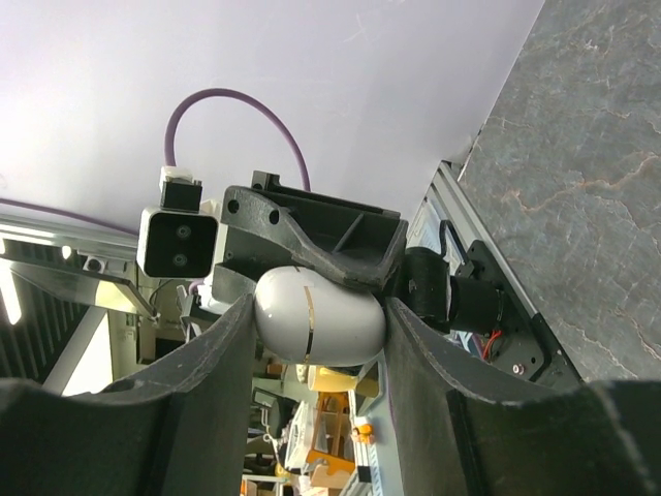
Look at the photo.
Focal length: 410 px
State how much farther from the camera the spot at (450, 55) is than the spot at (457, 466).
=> My estimate is 53.4 centimeters.
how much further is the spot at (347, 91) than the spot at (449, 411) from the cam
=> Just about 55.9 centimeters.
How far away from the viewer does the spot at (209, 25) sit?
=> 56.1 centimeters, roughly.
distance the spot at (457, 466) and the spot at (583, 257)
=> Looks like 37.4 centimeters.
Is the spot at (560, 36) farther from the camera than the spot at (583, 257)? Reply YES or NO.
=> YES
